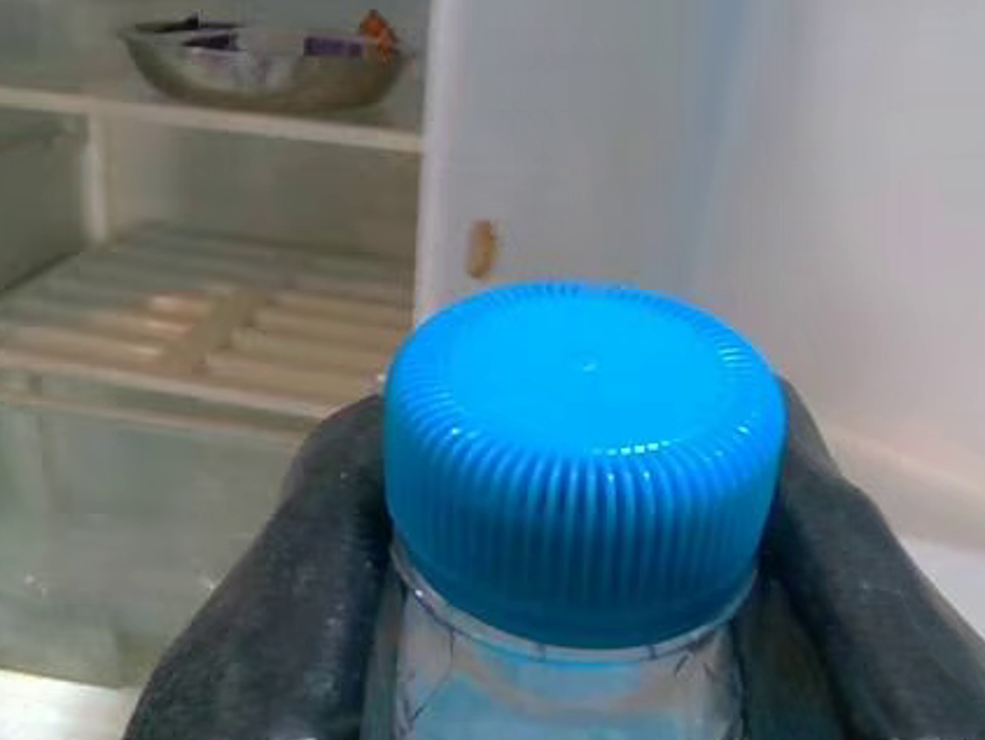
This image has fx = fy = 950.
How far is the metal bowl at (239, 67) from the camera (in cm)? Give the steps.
True span: about 12.8 cm
Opposite edges: (134, 59), (395, 79)
Span in the image = sqrt((395 - 134)^2 + (79 - 59)^2) = 262 px
Depth = focal length * true span / span in the image = 950 * 12.8 / 262 = 46.4 cm
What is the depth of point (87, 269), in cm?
67.4
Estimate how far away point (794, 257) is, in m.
0.232
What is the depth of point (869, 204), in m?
0.218
